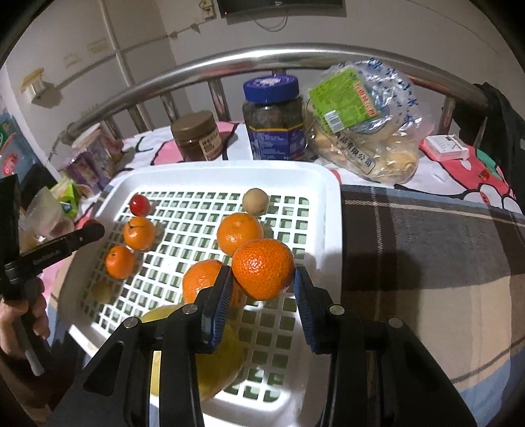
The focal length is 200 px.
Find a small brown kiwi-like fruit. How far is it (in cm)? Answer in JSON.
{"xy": [256, 200], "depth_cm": 19.5}
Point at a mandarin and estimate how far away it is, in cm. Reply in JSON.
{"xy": [263, 266], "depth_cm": 10.0}
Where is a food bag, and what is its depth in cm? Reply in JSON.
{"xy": [367, 122], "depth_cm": 18.8}
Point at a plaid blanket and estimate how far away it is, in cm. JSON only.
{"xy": [418, 257], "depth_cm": 15.9}
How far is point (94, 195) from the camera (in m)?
0.32
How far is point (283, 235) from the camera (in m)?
0.19
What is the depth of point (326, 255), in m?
0.15
